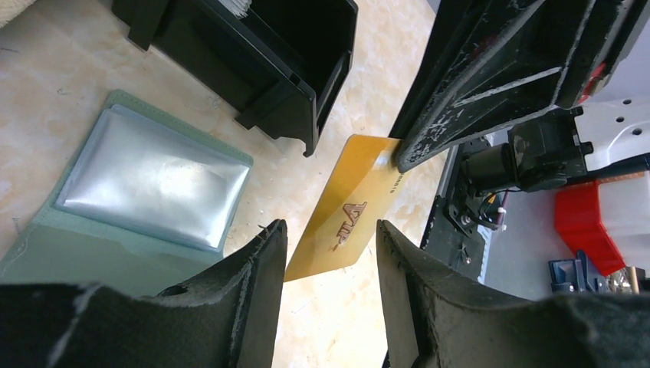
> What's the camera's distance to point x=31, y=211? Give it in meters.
About 0.176 meters
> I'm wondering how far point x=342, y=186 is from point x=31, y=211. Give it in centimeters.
About 17.1 centimeters
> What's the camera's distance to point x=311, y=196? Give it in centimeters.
About 30.3 centimeters
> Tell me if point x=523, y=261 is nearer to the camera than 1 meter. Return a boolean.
True
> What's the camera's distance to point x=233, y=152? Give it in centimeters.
About 25.3 centimeters
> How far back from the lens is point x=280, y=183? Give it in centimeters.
About 28.5 centimeters
